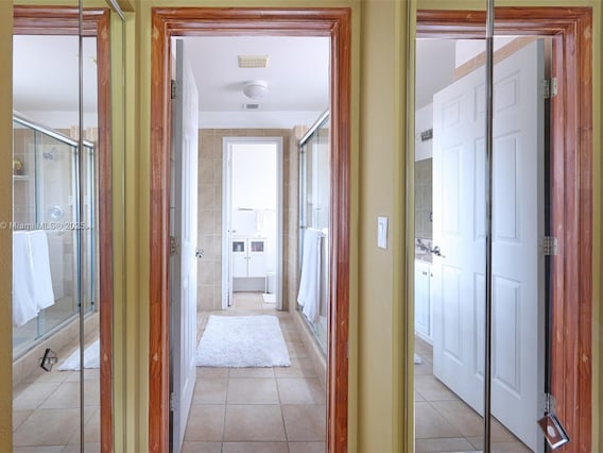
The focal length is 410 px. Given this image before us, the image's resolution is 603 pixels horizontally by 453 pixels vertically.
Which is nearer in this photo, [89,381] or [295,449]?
[89,381]

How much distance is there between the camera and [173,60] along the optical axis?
78.6 inches

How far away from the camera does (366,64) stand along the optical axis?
173cm

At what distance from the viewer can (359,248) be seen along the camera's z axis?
71.5 inches

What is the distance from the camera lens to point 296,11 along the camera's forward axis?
5.81ft

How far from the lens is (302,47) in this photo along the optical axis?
308 centimetres

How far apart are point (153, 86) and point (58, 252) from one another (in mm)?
885

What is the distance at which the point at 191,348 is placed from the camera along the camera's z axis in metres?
2.60

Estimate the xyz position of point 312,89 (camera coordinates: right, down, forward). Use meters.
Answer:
(0.11, -1.41, 4.19)

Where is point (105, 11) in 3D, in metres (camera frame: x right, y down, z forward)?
(-0.78, -0.85, 1.58)

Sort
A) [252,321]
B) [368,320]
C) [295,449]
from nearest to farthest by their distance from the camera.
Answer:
[368,320] → [295,449] → [252,321]

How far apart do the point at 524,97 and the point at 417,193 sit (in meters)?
0.56

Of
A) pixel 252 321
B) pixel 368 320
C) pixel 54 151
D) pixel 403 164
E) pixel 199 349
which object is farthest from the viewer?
pixel 252 321

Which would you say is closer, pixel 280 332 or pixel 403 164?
pixel 403 164

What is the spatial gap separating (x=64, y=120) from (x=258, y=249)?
5.26m

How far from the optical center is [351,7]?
1785 mm

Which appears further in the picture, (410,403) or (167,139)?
(167,139)

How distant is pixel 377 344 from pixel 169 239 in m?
1.04

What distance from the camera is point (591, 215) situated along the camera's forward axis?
0.51 metres

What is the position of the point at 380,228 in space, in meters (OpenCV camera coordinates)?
(0.29, 0.01, 1.52)

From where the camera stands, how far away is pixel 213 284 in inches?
209

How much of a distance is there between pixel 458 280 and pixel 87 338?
126cm

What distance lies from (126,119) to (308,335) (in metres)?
2.66
